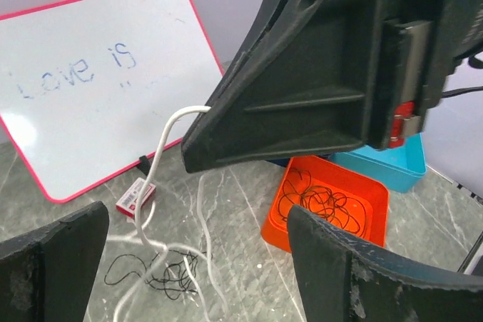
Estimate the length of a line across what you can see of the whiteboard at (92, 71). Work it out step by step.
Real span ~ 41.4 cm
Edges: (0, 121), (196, 16)
Span in the image = sqrt((196 - 0)**2 + (121 - 16)**2) = 222 px
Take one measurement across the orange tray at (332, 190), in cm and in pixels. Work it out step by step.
Real span ~ 19.2 cm
Edges: (276, 193), (384, 237)
Span in the image = sqrt((384 - 276)**2 + (237 - 193)**2) = 117 px
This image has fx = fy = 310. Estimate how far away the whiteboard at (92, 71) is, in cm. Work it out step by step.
Distance = focal length * real span / span in the image = 310 * 41.4 / 222 = 57.8 cm
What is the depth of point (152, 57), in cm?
58.6
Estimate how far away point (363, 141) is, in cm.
13.3
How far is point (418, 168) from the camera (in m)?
0.623
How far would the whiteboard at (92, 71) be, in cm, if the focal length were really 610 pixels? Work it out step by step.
Distance = focal length * real span / span in the image = 610 * 41.4 / 222 = 113.8 cm
